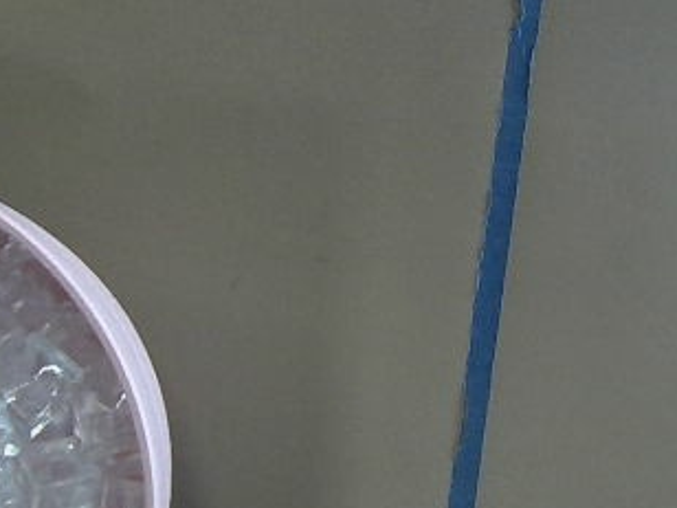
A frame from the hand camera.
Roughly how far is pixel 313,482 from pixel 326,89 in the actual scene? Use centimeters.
14.5

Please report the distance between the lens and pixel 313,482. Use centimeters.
38.3

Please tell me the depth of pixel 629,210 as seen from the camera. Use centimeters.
36.0

